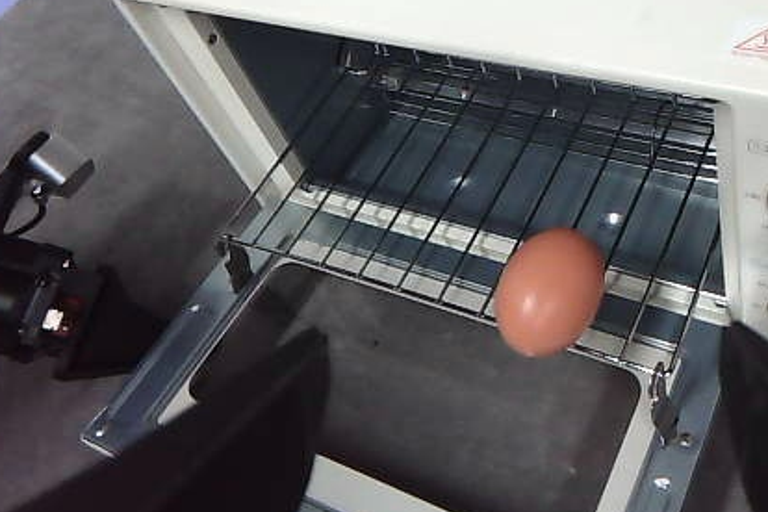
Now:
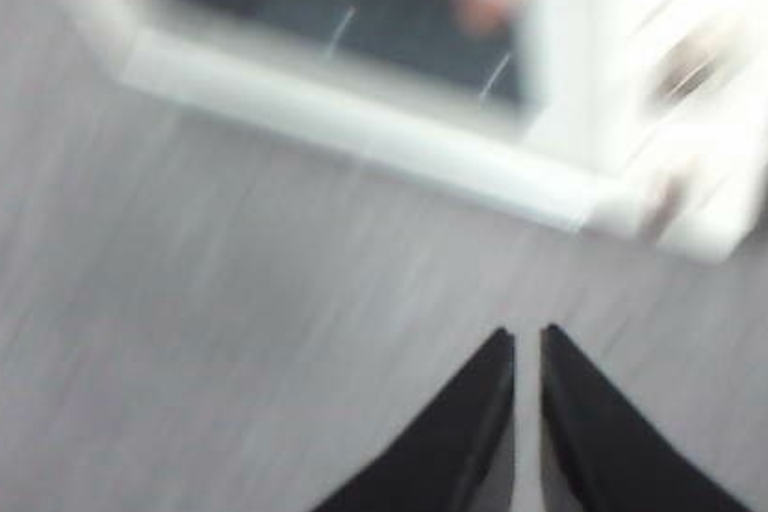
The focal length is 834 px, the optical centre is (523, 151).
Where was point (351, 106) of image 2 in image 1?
[492, 234]
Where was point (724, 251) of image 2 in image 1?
out of view
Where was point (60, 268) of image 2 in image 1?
hidden
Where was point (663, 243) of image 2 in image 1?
out of view
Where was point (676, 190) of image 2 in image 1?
out of view
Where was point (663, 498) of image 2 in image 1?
on the gripper
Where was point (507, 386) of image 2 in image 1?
on the gripper
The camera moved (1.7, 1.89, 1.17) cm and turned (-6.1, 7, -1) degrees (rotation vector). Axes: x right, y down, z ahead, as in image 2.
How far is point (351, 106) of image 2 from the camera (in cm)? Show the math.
Match in image 1: (492, 234)
Lens distortion: small
With the camera's turn undone = (492, 234) rotated by (6.1, -7, 1) degrees = (389, 144)
Shift in x = 389 - 351 = 38 px
Pixels from centre = 389 - 523 = -134 px
Depth = (focal length · move right - pixels from centre · move ahead) / shift = (834 · 1.7 - (-134) · 1.17) / 38 = (1417.8 - (-156.78)) / 38 = 1574.58 / 38 = 41.4 cm
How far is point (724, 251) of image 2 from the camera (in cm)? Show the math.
Match in image 1: out of view, so can't triangulate
Depth ≈ 37.1 cm
